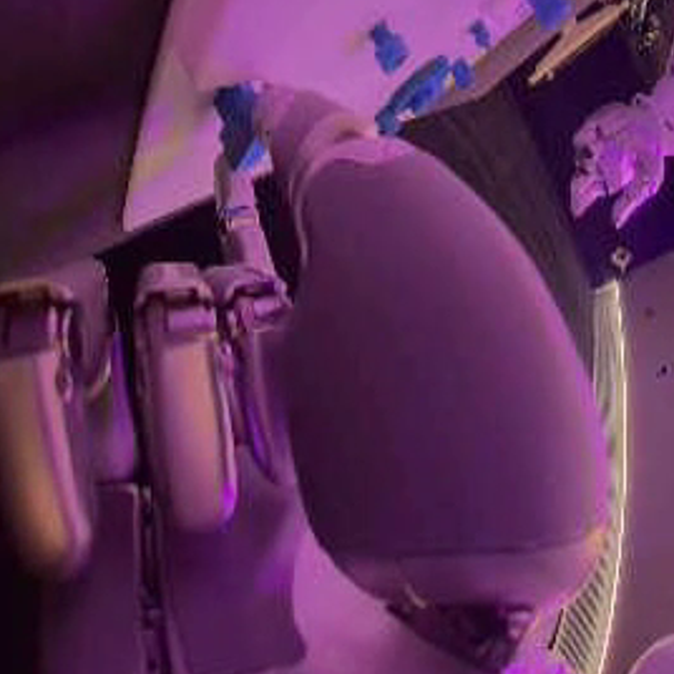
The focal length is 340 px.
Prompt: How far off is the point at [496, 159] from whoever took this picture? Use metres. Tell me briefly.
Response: Close to 1.5 m.

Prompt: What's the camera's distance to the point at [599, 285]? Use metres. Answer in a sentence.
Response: That's 2.2 m.

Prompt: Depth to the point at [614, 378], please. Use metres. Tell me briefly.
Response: Roughly 1.7 m from the viewpoint.

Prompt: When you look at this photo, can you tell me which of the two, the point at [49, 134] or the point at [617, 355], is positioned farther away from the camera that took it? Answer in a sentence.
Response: My answer is the point at [617, 355].

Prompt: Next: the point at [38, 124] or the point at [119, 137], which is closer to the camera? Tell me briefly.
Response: Going with the point at [38, 124].

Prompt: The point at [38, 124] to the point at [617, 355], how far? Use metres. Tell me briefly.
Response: Straight line: 2.5 m.

